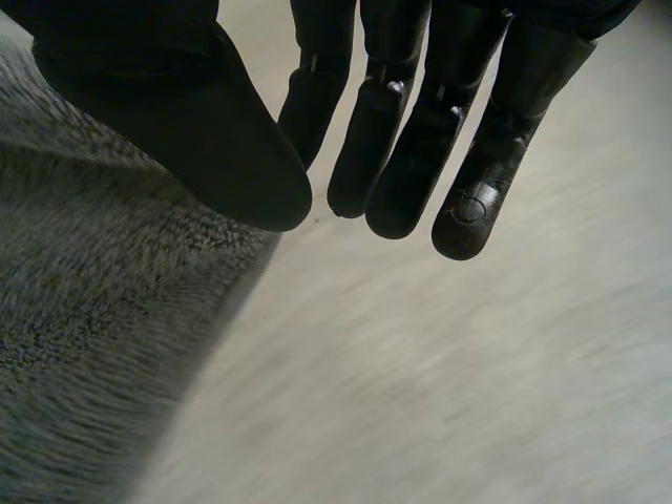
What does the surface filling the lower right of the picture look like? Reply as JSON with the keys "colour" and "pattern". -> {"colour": "off-white", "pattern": "plain"}
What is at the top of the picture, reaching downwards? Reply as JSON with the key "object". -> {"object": "black robotic hand"}
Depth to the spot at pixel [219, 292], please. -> About 57.4 cm
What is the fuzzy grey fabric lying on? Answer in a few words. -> a pale, plain surface
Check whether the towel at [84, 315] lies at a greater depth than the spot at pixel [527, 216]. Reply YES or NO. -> NO
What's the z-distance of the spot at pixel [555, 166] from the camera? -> About 76.1 cm
